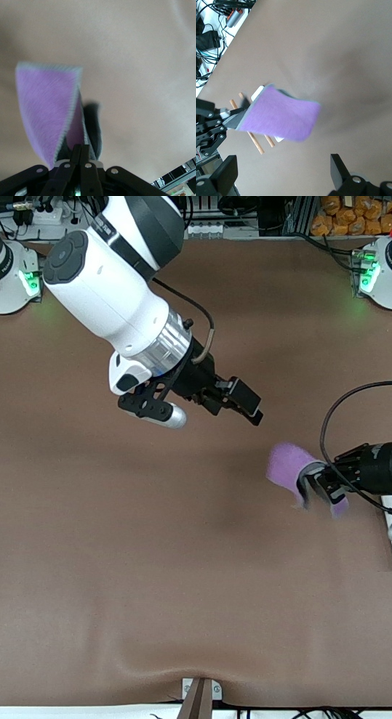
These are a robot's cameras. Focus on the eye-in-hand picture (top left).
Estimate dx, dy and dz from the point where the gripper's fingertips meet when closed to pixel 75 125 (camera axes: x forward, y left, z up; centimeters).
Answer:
(-1.0, 0.5, 3.7)

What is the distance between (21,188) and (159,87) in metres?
0.569

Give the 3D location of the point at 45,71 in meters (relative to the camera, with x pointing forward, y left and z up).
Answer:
(0.182, 0.061, 0.031)

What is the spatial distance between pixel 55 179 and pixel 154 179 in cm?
147.0

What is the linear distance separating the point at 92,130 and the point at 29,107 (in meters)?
0.080

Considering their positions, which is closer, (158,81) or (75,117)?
(75,117)

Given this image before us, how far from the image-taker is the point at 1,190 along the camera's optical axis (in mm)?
88

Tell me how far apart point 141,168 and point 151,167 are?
0.114m

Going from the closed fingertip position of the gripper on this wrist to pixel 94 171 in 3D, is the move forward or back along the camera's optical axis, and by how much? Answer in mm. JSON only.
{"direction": "back", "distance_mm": 53}

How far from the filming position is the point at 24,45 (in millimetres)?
348

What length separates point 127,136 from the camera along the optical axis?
73.6cm

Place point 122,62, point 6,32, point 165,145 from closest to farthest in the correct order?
point 6,32 < point 122,62 < point 165,145

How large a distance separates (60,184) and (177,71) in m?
0.578

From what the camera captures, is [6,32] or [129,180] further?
[6,32]

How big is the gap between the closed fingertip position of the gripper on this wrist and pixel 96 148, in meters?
0.019

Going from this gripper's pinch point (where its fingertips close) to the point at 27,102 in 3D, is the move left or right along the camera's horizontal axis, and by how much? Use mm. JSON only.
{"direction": "left", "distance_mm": 62}

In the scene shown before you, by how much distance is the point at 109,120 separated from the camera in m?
0.618

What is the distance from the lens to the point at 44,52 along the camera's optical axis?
37.2 cm

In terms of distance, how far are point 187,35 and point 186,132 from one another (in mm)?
635

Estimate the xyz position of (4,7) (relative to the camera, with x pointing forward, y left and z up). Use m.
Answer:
(0.295, 0.179, 0.174)

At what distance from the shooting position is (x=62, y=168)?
0.111 metres

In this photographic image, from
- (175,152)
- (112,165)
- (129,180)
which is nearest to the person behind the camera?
(129,180)

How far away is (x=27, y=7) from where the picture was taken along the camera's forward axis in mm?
307

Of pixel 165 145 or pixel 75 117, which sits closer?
pixel 75 117

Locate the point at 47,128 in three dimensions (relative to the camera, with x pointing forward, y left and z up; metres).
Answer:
(0.154, 0.049, -0.030)

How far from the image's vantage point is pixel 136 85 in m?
0.542

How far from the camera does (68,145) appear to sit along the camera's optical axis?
0.148 metres
